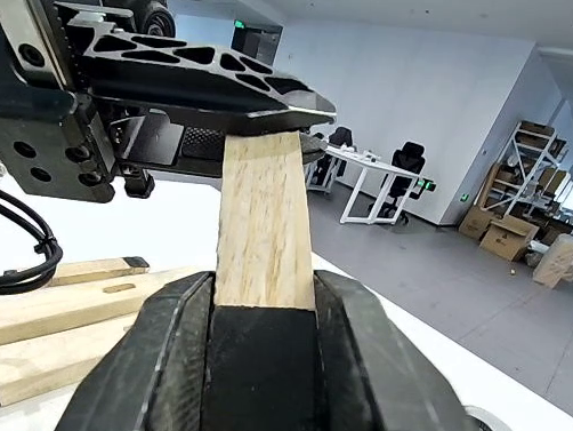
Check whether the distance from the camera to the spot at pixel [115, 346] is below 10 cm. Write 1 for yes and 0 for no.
1

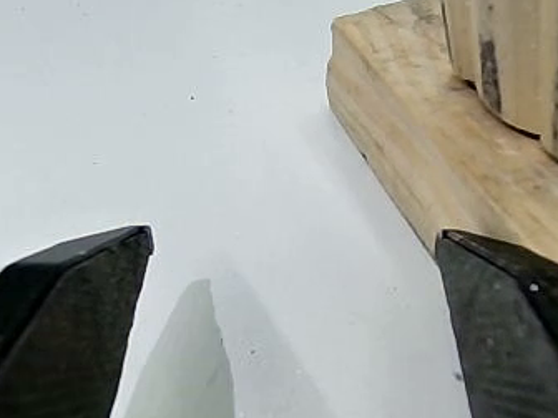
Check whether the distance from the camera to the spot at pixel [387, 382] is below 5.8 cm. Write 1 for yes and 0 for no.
0

